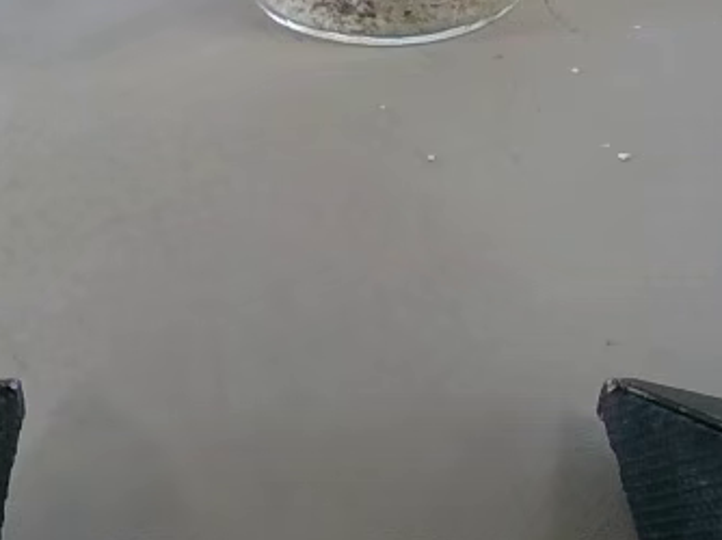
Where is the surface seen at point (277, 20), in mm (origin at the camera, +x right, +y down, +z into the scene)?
(-18, -52, 185)

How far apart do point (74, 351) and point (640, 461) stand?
0.072 metres

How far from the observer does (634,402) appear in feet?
0.332

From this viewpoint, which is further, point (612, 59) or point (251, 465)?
point (612, 59)

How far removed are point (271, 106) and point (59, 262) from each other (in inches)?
2.07

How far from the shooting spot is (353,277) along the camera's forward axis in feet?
0.415

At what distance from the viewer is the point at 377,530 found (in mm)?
95

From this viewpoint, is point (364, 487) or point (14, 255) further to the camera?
point (14, 255)

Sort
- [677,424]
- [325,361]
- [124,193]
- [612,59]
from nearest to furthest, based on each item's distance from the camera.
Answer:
[677,424]
[325,361]
[124,193]
[612,59]

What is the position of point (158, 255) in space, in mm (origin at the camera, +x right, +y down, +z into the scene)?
(-31, -2, 128)

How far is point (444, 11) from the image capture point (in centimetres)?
18.4

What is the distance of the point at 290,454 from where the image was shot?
0.335 feet

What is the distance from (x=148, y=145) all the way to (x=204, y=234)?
27mm

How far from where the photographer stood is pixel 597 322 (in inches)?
4.78

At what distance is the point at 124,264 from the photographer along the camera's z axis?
126 mm

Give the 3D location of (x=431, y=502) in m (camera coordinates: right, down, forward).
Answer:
(0.008, 0.027, 0.098)

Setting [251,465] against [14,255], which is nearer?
[251,465]

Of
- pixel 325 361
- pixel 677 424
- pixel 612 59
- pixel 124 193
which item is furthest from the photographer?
pixel 612 59

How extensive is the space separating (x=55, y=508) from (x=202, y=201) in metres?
0.061

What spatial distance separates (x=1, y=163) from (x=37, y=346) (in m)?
0.047

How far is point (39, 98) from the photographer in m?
0.159

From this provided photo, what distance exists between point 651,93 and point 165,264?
0.309 feet

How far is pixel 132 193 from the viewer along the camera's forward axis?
13.9cm
